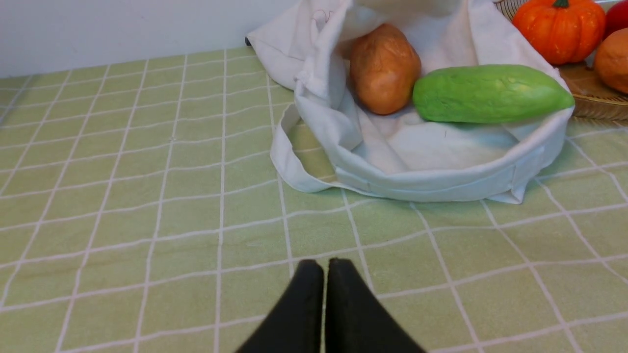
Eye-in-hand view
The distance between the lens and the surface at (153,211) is 34.5 cm.
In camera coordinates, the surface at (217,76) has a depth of 50.3 cm.
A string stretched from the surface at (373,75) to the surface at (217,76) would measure 20.6 cm.
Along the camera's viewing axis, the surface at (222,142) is 40.7 cm out.
